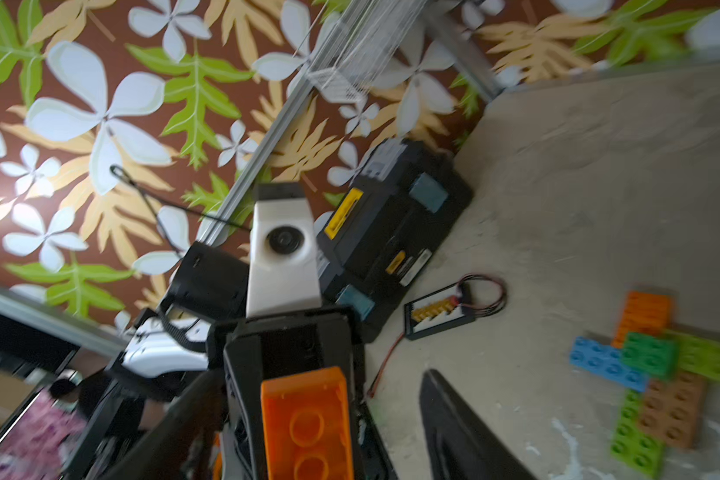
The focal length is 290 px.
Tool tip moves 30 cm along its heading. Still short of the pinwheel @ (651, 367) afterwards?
nope

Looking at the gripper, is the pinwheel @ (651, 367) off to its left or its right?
right

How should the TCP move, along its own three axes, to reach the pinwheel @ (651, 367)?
31.1 cm to the right, 14.9 cm down, 12.7 cm forward

